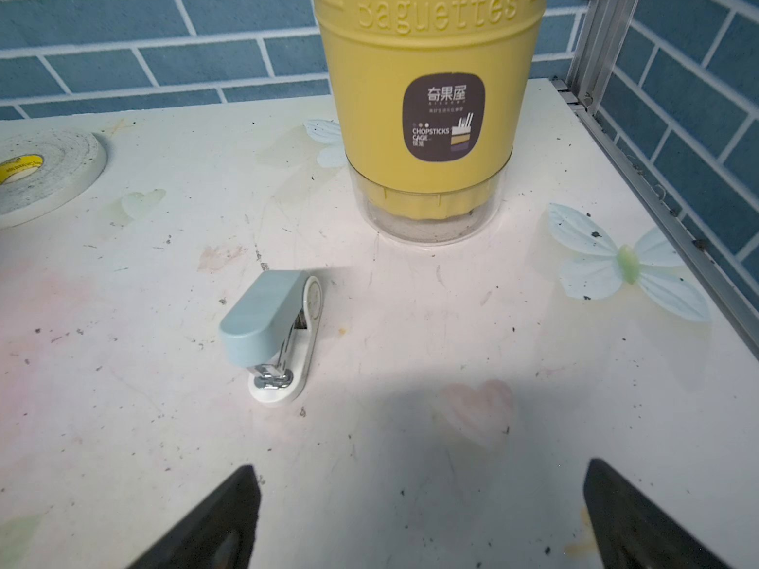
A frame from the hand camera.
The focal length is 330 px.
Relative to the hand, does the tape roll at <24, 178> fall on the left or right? left
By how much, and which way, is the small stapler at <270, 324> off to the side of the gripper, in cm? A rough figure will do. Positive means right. -6
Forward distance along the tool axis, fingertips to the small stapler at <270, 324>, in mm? 57
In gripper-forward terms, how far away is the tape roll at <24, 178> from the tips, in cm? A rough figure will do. 21
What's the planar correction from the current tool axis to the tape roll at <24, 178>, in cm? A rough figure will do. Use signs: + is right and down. (-32, -4)
